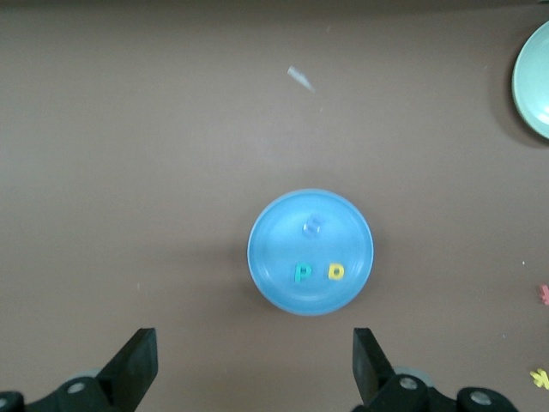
<question>I'm checking: pixel (331, 365) further than 80 centimetres from the camera? Answer yes or no.</question>
<answer>no</answer>
<question>Checking: how far is pixel (73, 237) from my camera right now?</question>
<answer>It's about 54.2 centimetres away.</answer>
<question>Tell me the distance from the viewpoint to pixel (208, 123).</question>
<answer>That's 53.1 centimetres.</answer>
<question>What's the z-distance of pixel (63, 115) from the camera?</question>
<answer>The camera is 52.8 centimetres from pixel (63, 115).</answer>
<question>Along the viewing direction, how far away is pixel (100, 233)?</question>
<answer>Around 54.2 centimetres.</answer>
